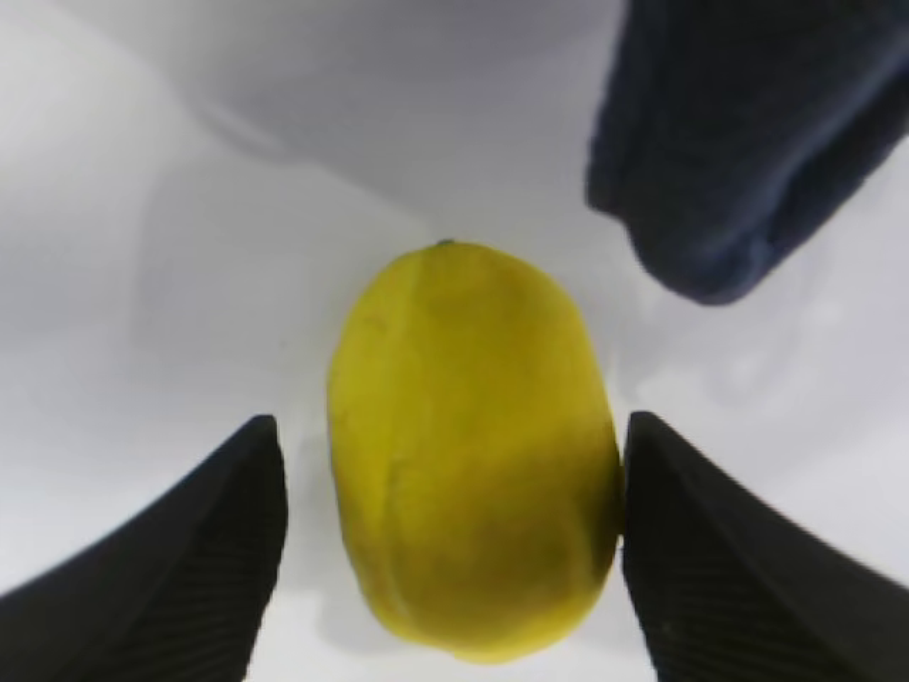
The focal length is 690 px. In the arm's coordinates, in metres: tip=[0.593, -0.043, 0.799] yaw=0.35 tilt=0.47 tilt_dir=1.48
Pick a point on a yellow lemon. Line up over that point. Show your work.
Yellow lemon: at (469, 455)
Spot straight below the gripper: (451, 461)
Gap right in the picture: about -0.001 m
Gap up in the picture: about 0.005 m
Picture right, in the arm's axes = (cos(yaw), sin(yaw)) = (cos(0.35), sin(0.35)) = (0.939, 0.343)
Picture up, in the arm's axes = (-sin(yaw), cos(yaw)) = (-0.343, 0.939)
Move = gap right * picture right + gap up * picture up = -0.001 * (0.939, 0.343) + 0.005 * (-0.343, 0.939) = (-0.003, 0.004) m
New position = tip + move = (0.593, -0.043) + (-0.003, 0.004) = (0.590, -0.039) m
Distance to move = sqrt((-0.003)^2 + 0.004^2) = 0.005 m
Lined up to begin with (within 0.02 m)? 0.005 < 0.02, so yes
